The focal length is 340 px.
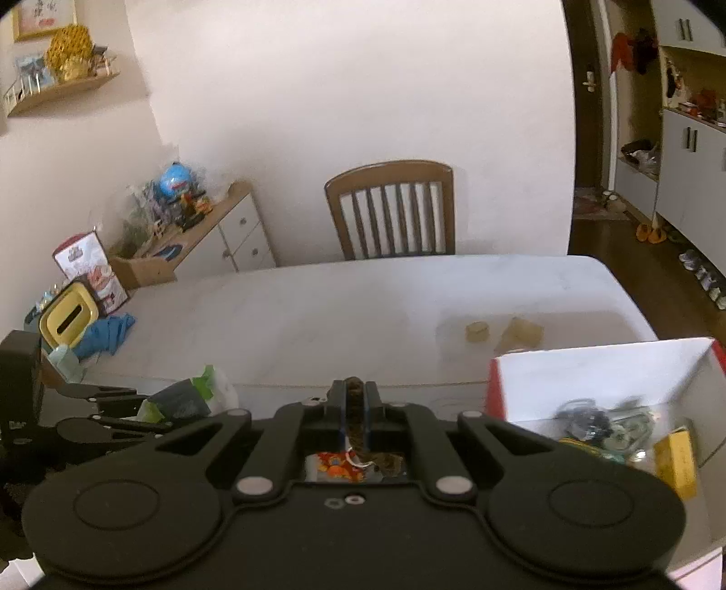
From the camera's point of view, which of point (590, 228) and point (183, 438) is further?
point (590, 228)

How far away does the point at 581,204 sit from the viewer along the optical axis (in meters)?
2.217

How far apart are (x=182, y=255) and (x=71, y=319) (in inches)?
14.43

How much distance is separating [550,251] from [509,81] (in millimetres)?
731

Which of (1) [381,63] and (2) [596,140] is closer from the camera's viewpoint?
(1) [381,63]

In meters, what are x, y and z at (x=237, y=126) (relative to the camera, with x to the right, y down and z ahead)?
(-0.462, -0.713, 1.110)

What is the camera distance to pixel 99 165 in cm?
82.9

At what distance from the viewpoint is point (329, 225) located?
134.5 cm

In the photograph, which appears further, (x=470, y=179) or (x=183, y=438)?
(x=470, y=179)

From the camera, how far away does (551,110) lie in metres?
0.915

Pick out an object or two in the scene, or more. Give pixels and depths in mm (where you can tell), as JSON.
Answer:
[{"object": "yellow tissue box", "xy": [67, 320], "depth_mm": 603}, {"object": "wooden chair", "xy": [393, 211], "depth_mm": 1243}, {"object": "dark brown braided ring", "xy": [354, 409]}]

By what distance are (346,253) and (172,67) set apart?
1091 mm

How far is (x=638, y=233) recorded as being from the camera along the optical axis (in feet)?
5.764

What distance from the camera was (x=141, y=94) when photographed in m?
0.967

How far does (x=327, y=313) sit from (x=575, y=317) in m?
0.397

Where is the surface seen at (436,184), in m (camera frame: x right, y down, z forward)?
(0.288, -0.455, 1.138)

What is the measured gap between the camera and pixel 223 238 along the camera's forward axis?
1.065 metres

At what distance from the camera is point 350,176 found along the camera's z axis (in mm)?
1106
